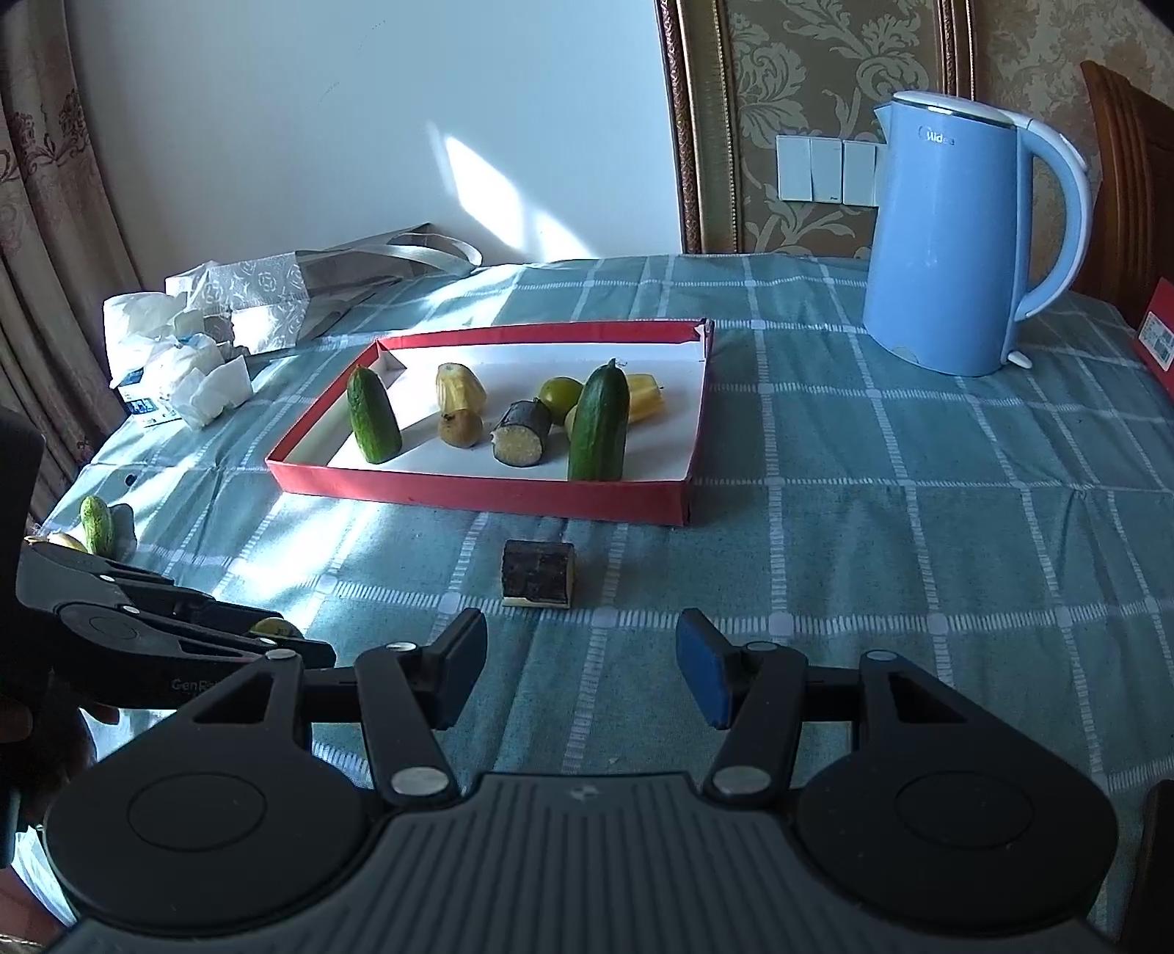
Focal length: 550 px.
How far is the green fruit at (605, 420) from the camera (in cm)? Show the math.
Actual size: about 3.0 cm
Opposite edges: (575, 417), (626, 423)
Size in pixels = sqrt((626 - 575)^2 + (423 - 417)^2) = 51 px
Depth = focal length * actual size / size in pixels = 550 * 3.0 / 51 = 32.4 cm
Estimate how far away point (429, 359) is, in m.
0.497
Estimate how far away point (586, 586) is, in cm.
29.4
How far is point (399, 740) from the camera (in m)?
0.065
